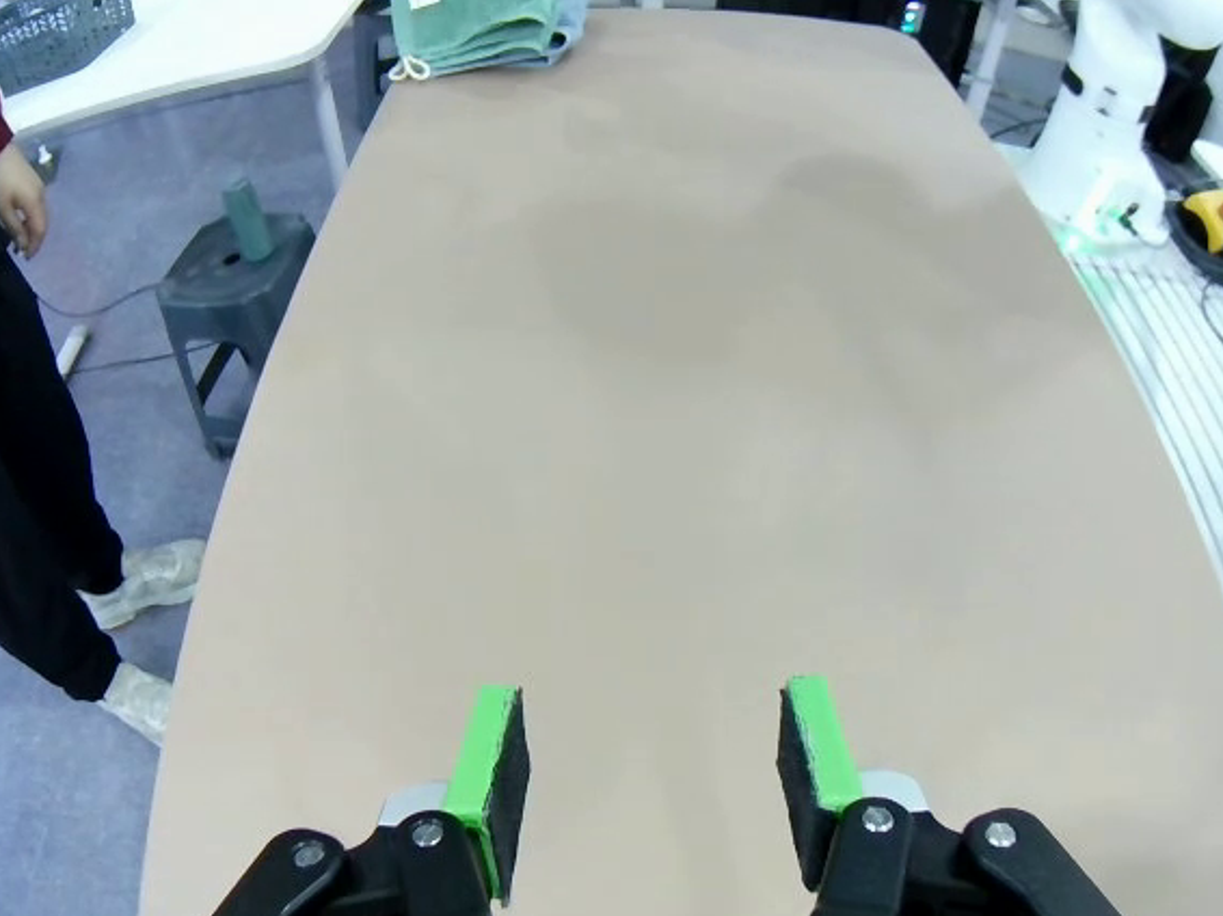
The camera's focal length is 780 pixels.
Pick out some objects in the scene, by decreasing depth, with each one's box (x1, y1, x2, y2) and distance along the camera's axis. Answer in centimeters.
gray plastic stool: [158, 214, 315, 456], 118.8 cm
green cylinder: [223, 177, 274, 261], 116.0 cm

